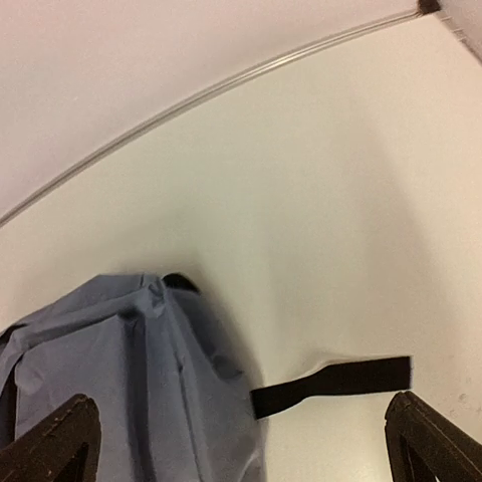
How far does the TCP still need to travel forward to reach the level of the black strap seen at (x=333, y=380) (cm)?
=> 11.1
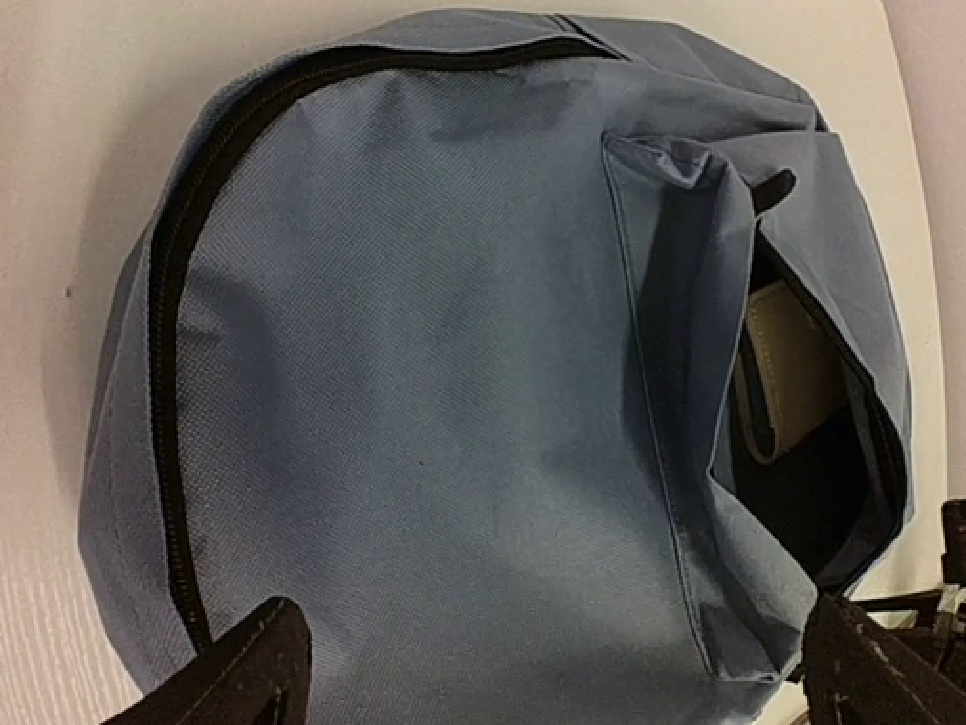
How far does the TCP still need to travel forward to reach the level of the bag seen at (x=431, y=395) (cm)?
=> 9.4
